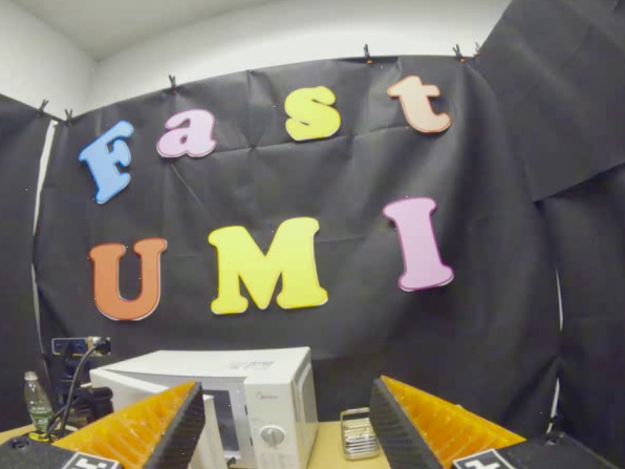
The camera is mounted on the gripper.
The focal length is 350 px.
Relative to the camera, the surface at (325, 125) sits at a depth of 1126 mm.
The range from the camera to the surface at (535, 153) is 911 mm.
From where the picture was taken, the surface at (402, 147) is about 1065 mm away.
